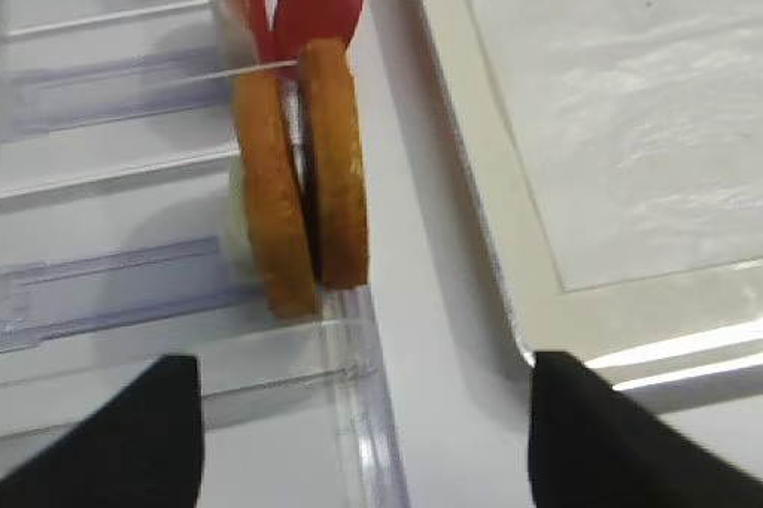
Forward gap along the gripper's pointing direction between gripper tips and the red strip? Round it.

9 in

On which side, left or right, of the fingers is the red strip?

left

